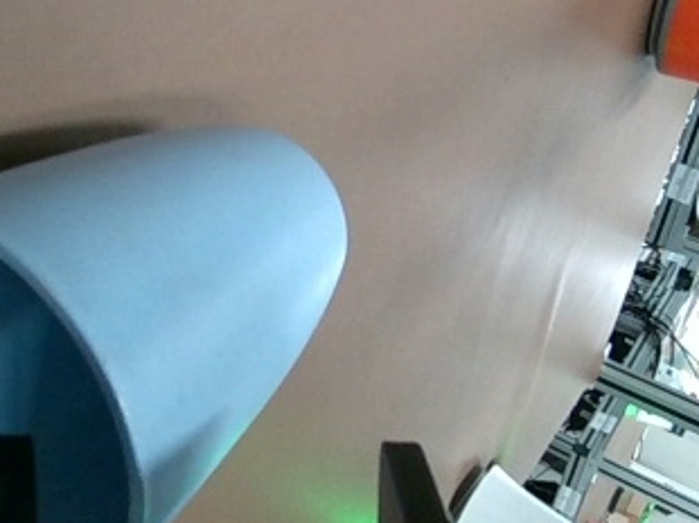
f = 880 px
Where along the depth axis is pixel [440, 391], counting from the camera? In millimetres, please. 618 mm
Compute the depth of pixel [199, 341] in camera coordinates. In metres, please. 0.156 m
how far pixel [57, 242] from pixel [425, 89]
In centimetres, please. 26.6 cm
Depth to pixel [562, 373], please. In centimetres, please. 109.4 cm
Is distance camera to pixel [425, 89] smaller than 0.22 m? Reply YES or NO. NO
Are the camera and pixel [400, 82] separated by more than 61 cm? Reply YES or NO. NO
